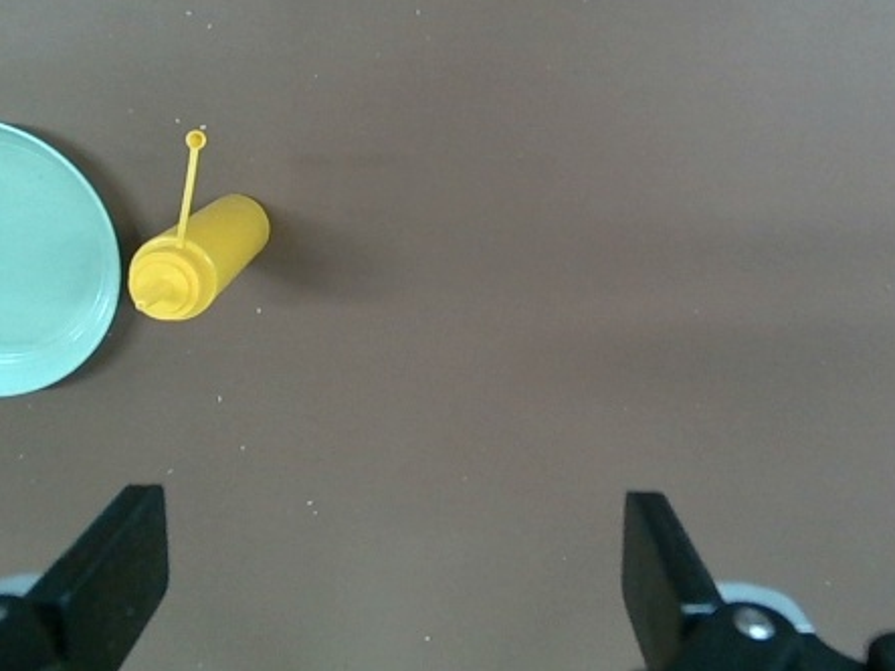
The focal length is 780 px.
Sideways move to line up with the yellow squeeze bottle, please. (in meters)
Left 0.13 m
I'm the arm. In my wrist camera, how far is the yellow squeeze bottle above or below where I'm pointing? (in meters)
Up 0.01 m
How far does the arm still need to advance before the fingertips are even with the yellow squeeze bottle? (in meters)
About 0.26 m
